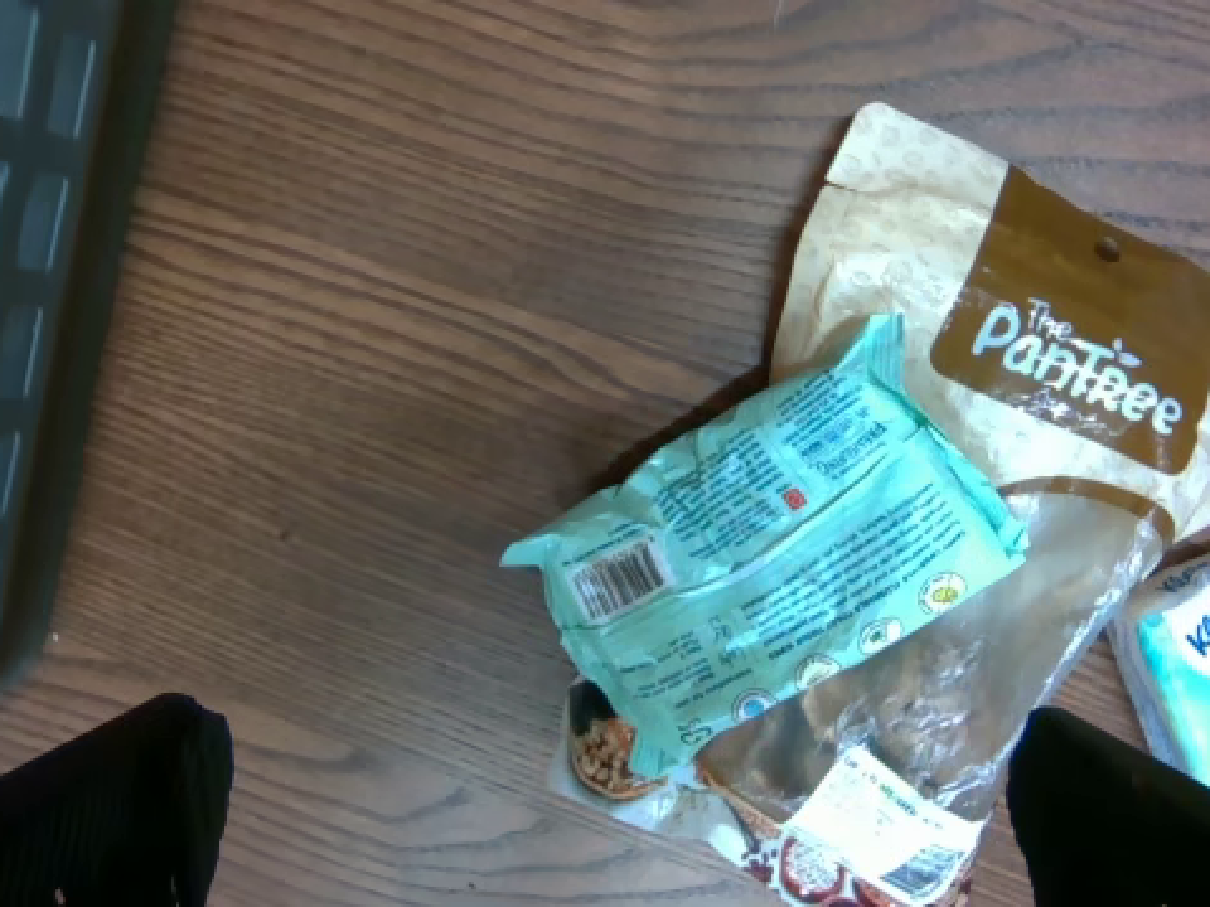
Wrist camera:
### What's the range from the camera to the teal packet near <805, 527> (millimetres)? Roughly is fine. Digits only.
214

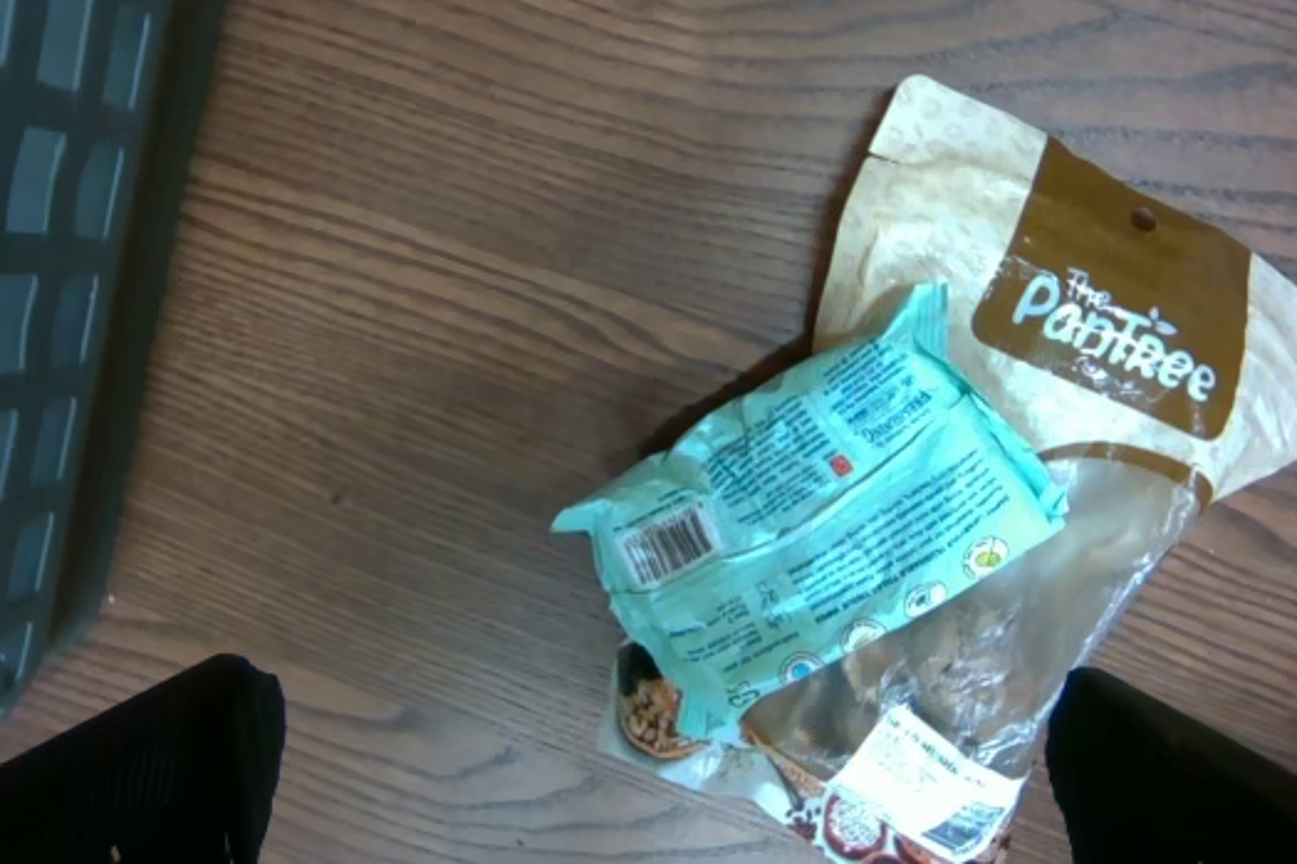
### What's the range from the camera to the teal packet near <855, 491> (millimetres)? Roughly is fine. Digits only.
214

